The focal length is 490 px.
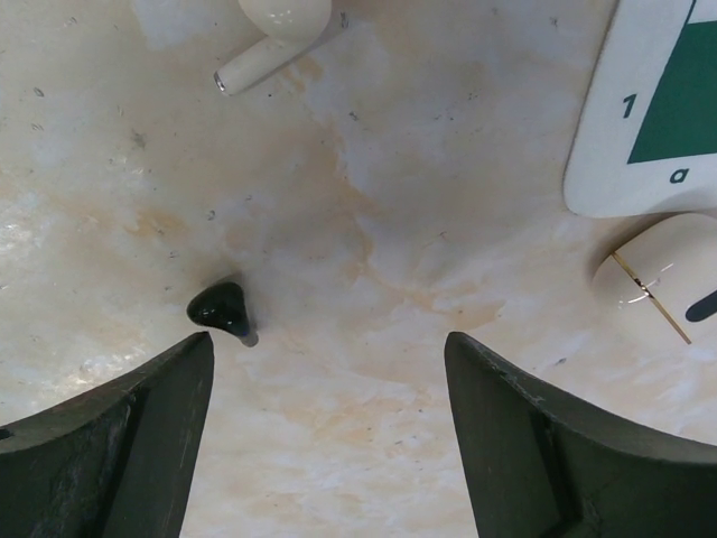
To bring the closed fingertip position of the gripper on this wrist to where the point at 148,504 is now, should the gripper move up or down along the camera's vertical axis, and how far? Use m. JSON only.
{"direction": "down", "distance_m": 0.026}

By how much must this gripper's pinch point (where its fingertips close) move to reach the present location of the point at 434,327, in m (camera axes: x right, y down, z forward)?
(0.037, 0.000, 0.032)

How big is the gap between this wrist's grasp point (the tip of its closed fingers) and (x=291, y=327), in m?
0.02

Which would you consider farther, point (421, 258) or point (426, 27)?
point (421, 258)

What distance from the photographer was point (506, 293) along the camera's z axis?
0.17 meters

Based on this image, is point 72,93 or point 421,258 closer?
point 72,93

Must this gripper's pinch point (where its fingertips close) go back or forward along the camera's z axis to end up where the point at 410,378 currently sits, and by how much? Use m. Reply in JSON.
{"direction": "forward", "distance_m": 0.051}

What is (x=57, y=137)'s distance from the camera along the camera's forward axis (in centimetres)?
11.1

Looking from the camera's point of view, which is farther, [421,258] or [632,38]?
[421,258]

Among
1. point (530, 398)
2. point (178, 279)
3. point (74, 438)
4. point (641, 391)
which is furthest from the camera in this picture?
point (641, 391)

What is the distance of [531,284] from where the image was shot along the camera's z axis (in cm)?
17.3

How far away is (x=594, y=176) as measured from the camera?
14.4cm

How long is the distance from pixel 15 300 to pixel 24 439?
0.09m

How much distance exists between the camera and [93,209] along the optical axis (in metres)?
0.12

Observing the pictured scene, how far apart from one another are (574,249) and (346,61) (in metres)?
0.10

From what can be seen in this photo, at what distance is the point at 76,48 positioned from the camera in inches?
3.93

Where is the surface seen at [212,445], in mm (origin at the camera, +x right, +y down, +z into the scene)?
(-65, 78, 210)

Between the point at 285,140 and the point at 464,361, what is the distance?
72 mm

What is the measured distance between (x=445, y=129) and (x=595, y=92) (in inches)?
1.55

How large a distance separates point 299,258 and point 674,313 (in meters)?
0.12

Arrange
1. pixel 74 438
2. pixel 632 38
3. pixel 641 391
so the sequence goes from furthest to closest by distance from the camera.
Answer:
pixel 641 391, pixel 632 38, pixel 74 438

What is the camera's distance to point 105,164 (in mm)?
117

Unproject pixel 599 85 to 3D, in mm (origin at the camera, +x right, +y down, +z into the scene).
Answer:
(61, -47, 125)

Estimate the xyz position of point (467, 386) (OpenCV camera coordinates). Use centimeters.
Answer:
(2.7, 2.9, 12.2)

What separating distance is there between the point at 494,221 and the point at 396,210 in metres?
0.03

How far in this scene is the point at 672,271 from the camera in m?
0.15

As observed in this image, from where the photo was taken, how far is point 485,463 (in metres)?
0.11
